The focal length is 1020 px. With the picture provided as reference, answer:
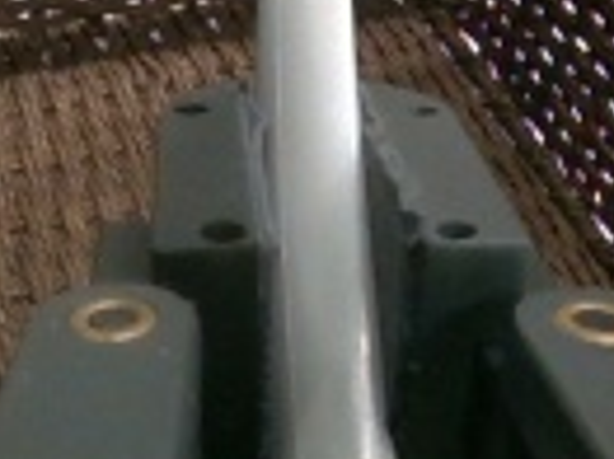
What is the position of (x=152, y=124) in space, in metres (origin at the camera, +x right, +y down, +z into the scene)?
(-0.056, -0.038, 0.364)

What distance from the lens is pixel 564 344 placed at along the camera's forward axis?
3.16 inches

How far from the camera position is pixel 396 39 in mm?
431

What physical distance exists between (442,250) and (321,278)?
0.038 feet

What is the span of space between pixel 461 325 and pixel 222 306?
0.02 m

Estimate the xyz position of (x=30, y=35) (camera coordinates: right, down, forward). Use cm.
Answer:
(-10.3, -7.2, 37.4)

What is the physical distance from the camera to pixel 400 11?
0.44 m

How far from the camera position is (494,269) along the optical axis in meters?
0.09

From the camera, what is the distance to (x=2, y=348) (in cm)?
29.1

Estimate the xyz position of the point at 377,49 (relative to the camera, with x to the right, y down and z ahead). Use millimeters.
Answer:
(28, -74, 424)

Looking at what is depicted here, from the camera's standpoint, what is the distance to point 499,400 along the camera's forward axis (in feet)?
0.28

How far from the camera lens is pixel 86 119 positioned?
358 mm

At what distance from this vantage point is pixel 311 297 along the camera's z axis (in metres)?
0.09

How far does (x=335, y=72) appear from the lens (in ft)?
0.35
